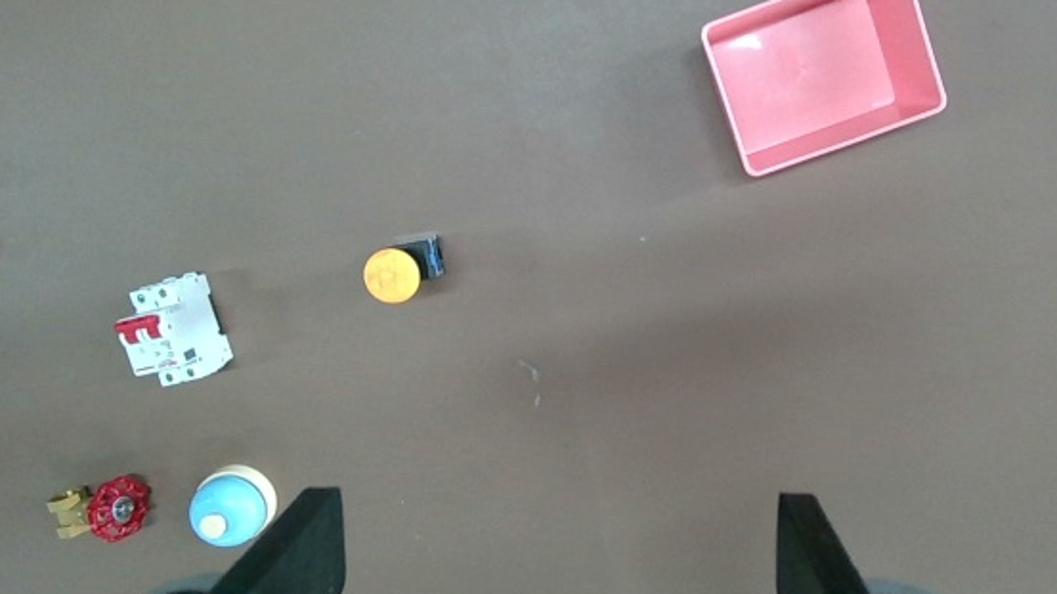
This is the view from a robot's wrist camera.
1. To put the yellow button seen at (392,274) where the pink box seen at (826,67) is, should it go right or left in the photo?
Right.
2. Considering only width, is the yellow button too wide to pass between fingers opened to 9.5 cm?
Nope.
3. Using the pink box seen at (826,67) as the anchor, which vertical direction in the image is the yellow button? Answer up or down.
Down.
